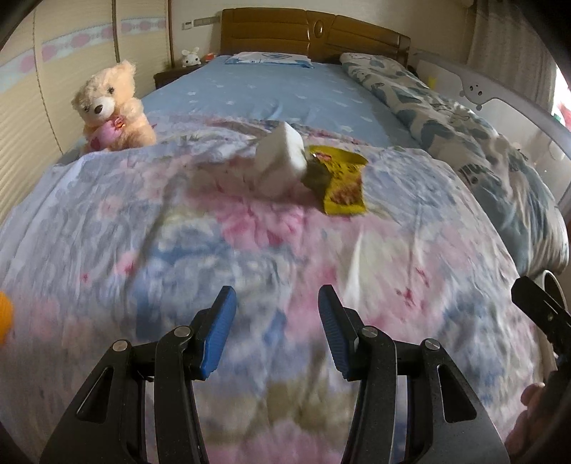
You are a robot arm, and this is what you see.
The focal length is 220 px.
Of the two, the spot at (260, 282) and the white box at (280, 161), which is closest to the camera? spot at (260, 282)
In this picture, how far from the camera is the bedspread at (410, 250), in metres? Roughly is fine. 0.18
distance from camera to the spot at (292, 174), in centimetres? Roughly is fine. 19
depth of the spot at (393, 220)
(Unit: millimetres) 206
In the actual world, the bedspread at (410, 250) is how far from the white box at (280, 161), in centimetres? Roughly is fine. 15
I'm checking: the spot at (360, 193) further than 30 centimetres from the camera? No.
